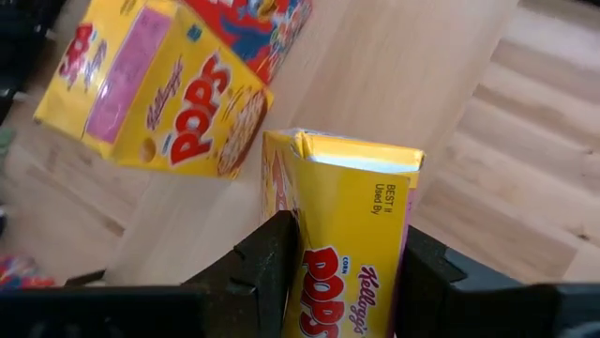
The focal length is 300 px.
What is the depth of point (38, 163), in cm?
45.0
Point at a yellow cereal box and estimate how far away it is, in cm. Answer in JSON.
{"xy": [155, 95], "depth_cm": 12.7}
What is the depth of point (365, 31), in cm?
22.4
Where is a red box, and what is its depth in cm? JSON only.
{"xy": [257, 24], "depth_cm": 17.9}
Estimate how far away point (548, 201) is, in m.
0.319
